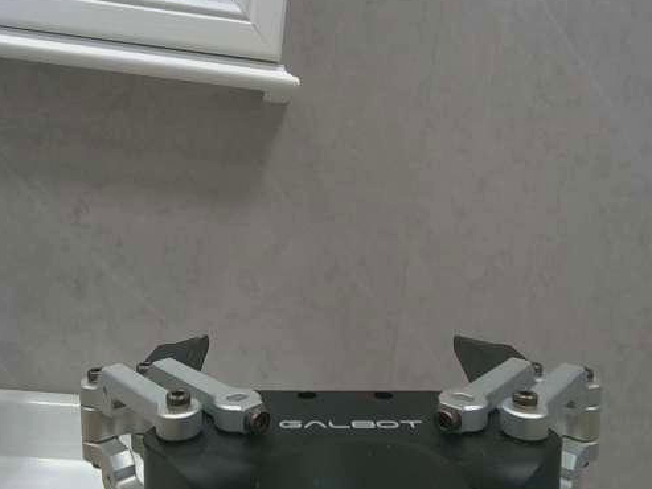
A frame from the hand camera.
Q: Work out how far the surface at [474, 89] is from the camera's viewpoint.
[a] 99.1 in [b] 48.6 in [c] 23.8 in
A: c
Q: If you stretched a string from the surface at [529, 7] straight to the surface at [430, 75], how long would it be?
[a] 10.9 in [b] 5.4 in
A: b
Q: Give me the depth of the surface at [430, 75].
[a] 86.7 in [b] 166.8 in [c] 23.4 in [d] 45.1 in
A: c
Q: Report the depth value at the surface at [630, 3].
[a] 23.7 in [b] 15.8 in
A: a
